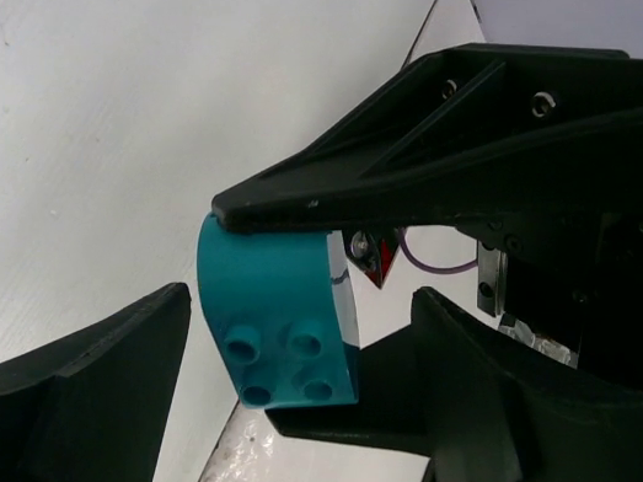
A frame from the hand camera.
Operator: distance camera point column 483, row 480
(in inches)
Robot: 3.4 inches
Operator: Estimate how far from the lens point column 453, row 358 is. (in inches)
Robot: 4.1 inches
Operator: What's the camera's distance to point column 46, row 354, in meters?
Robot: 0.089 meters
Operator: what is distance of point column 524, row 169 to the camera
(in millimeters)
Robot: 92 millimeters
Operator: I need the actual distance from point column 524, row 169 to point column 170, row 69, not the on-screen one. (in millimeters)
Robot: 298 millimeters
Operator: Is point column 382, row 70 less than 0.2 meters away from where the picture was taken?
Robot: no
